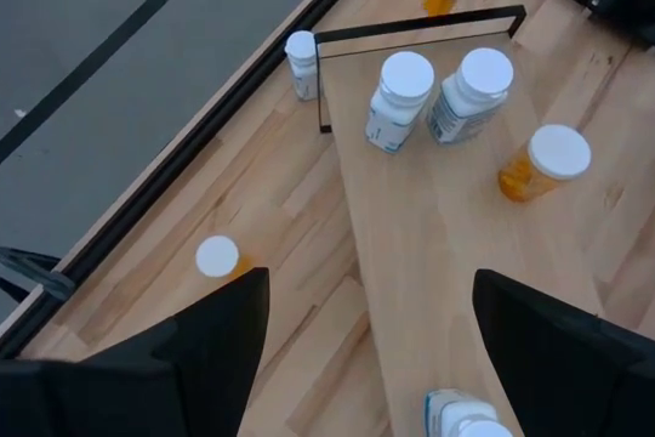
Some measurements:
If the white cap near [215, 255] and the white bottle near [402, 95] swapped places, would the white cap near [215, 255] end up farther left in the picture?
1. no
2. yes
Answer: 1
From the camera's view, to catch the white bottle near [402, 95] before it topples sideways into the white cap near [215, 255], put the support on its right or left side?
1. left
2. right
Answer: 1
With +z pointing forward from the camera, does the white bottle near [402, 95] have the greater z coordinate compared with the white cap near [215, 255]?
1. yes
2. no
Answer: 2
